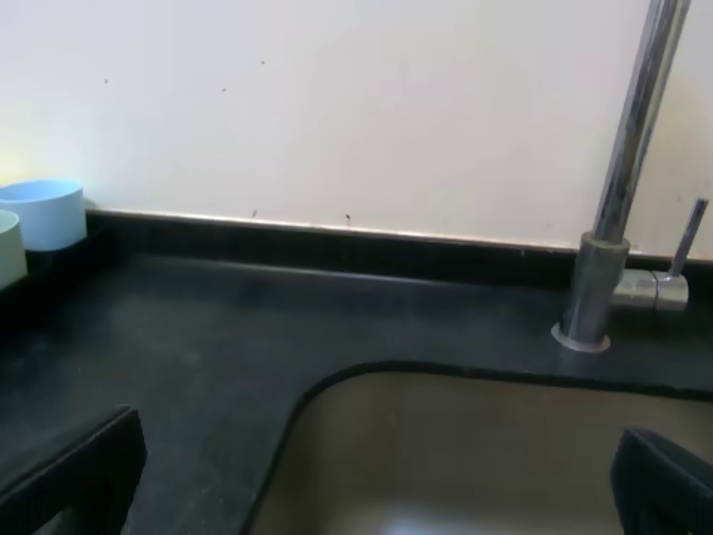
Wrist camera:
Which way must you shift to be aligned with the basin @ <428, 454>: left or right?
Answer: right
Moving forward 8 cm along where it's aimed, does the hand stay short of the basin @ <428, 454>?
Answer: yes
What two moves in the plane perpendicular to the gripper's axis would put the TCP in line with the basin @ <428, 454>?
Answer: right by 3.2 cm; down by 19.6 cm
